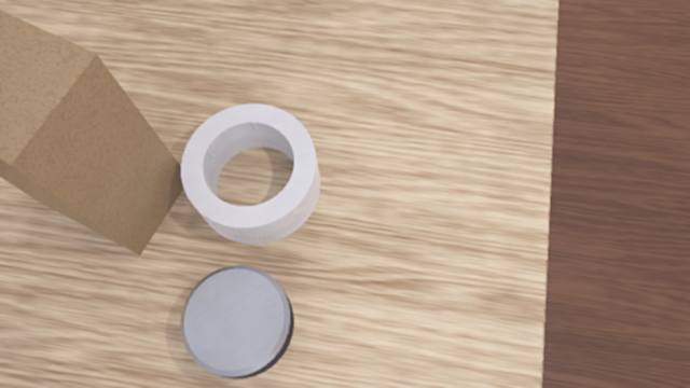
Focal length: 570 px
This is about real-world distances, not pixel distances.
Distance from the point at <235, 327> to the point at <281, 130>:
16.3 cm
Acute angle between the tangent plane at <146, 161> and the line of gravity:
0°
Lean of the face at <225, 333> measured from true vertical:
90°
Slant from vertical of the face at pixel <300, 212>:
0°
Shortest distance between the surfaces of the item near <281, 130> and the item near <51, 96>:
0.7 cm
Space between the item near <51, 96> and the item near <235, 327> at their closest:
6.8 cm
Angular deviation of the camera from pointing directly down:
21°
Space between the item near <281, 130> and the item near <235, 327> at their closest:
2.6 cm
